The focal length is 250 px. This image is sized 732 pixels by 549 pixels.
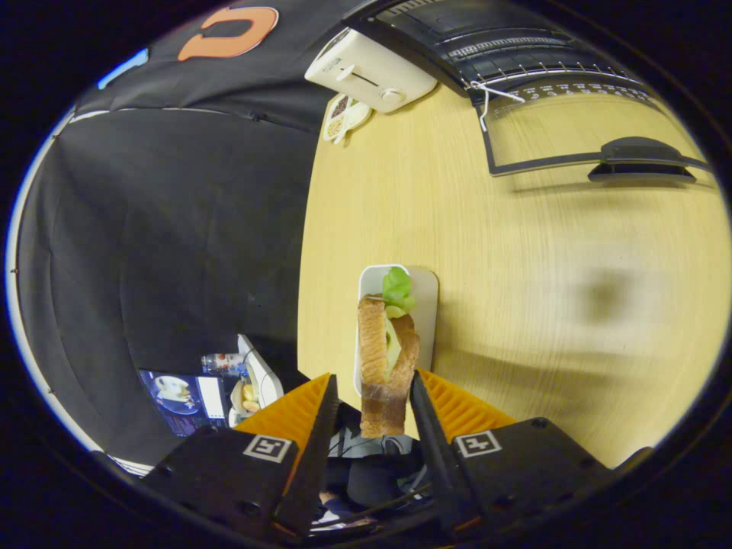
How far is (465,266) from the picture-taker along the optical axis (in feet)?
0.664

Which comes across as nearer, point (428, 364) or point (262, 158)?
point (428, 364)

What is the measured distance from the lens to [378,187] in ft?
1.022

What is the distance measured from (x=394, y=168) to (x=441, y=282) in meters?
0.184

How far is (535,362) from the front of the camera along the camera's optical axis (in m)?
0.141

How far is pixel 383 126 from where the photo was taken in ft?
1.071

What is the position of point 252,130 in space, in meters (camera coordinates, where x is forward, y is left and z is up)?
(0.670, 0.420, 0.602)

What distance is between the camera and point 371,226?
31.3 cm

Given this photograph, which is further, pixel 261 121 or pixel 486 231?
pixel 261 121

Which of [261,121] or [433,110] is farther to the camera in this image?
[261,121]

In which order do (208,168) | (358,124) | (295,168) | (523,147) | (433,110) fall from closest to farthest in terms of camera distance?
(523,147) → (433,110) → (358,124) → (208,168) → (295,168)

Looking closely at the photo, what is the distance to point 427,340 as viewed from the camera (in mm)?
213

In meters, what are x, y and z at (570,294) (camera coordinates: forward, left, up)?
(0.128, -0.144, -0.016)

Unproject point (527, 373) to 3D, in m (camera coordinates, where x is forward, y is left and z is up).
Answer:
(0.144, -0.124, -0.087)

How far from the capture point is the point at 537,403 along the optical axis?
130 mm

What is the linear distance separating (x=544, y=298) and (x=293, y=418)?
0.602 ft

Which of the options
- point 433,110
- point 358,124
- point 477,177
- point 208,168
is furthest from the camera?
point 208,168

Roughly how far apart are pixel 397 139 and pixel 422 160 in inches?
3.12

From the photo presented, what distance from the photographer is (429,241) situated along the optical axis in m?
0.237

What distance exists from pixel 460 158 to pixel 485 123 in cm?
5.9

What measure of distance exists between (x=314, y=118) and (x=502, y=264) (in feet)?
2.751

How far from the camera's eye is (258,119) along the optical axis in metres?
0.639

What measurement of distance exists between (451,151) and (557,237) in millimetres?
155
